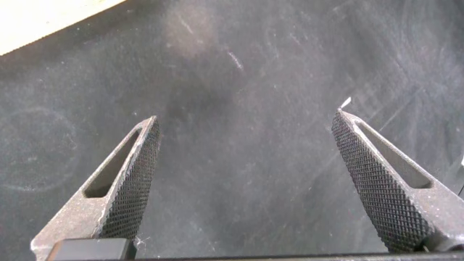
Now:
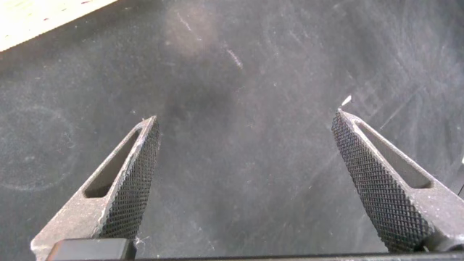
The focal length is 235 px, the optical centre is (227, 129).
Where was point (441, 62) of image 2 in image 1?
[440, 64]
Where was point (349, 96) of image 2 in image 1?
[349, 97]
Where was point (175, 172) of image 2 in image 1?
[176, 173]
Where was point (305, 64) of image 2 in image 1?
[305, 66]
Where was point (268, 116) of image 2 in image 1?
[268, 118]
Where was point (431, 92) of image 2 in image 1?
[431, 94]
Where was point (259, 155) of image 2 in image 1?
[260, 156]
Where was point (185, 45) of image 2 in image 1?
[186, 47]
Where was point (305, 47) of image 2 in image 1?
[305, 49]
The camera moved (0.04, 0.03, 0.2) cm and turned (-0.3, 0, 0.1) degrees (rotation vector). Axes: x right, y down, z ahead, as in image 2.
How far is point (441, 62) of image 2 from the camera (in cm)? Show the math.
Same point in image 1: (440, 64)
Lens distortion: small
Corrected for the turn = (440, 64) rotated by (0.3, 0, -0.1) degrees = (440, 62)
Disparity in x = 440 - 441 = -1 px, too small to triangulate
Depth by eye ~ 39.2 cm
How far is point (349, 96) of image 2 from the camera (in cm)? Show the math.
Same point in image 1: (349, 97)
Lens distortion: small
Corrected for the turn = (349, 97) rotated by (0.3, 0, -0.1) degrees = (349, 96)
Disparity in x = 349 - 349 = 0 px, too small to triangulate
Depth by eye ~ 31.8 cm
